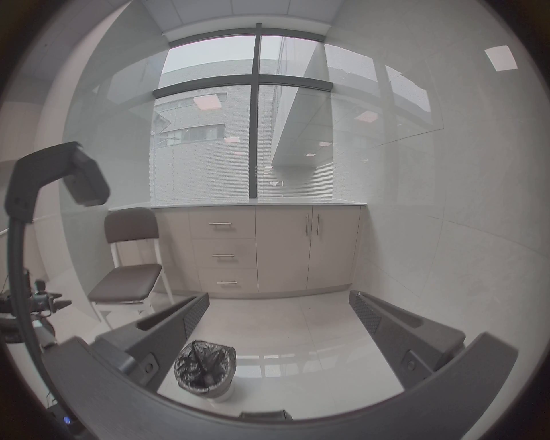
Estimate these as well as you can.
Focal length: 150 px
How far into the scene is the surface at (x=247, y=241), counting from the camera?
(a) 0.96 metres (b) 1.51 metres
(a)
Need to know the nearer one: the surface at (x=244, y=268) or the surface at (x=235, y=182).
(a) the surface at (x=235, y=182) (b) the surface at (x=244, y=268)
(b)
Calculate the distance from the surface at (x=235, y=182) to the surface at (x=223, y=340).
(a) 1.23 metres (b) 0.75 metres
(a)
